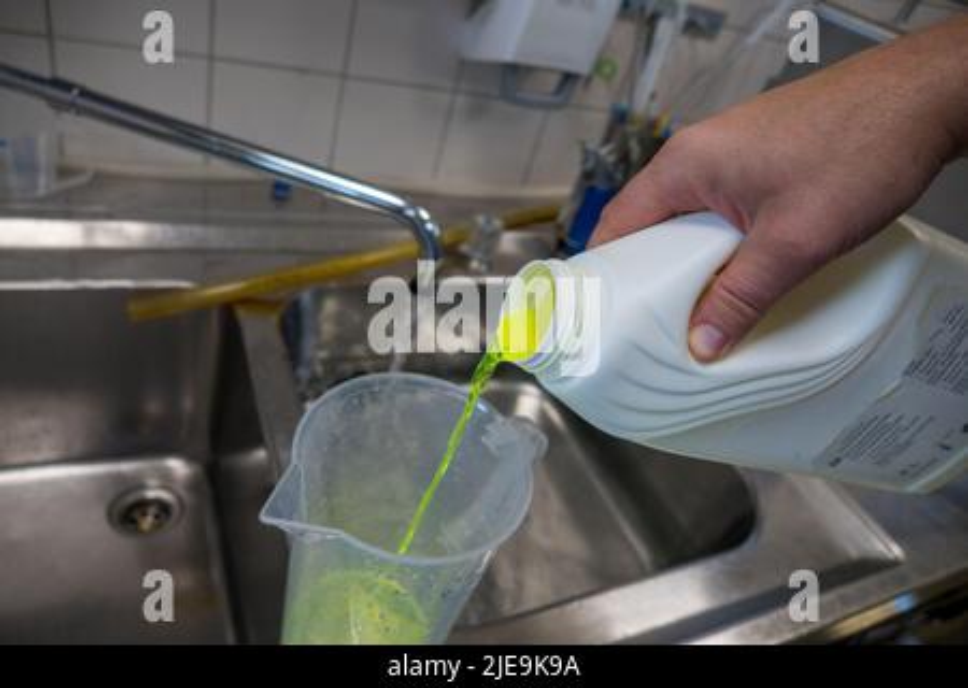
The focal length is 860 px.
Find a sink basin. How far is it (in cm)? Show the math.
Pixel: (603, 512)
Endpoints: (495, 555), (745, 486)
Size in the image = √((745 - 495)² + (555 - 486)²) = 259 px
Physical size ≈ 20.1 cm
Distance = focal length × physical size / size in the image = 860 × 20.1 / 259 = 66.7 cm
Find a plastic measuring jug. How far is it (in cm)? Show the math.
Pixel: (379, 506)
Endpoints: (306, 641), (465, 390)
Size in the image = √((465 - 306)² + (641 - 390)²) = 297 px
Physical size ≈ 15.5 cm
Distance = focal length × physical size / size in the image = 860 × 15.5 / 297 = 44.9 cm
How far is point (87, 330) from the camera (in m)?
0.616
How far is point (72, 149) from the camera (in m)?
0.663
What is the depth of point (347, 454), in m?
0.466
